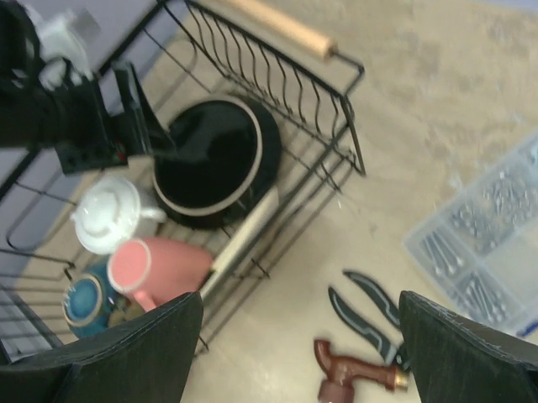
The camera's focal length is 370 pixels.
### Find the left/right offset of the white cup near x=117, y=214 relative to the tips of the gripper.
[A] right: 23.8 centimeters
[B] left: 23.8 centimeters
B

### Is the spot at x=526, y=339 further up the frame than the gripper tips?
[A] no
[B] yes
A

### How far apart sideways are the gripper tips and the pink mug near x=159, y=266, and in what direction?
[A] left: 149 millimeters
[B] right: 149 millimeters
A

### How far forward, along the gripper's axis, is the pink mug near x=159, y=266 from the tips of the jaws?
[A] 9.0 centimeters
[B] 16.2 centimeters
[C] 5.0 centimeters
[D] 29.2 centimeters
B

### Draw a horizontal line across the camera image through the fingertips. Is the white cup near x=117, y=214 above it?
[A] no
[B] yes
B

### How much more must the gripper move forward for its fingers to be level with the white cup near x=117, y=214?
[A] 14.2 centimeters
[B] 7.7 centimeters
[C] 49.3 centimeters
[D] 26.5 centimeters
D

